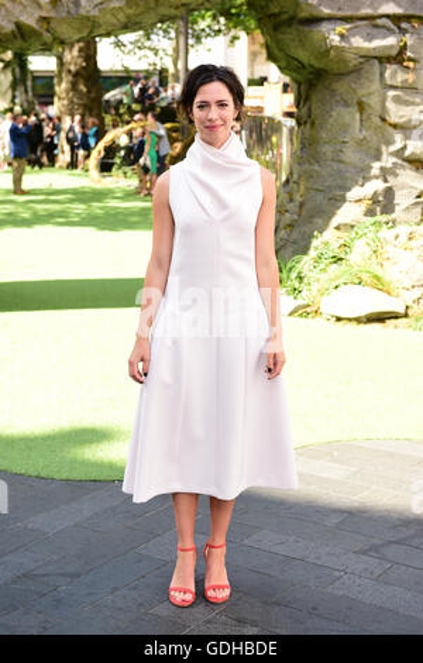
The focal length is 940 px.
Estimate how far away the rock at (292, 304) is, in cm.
947.3
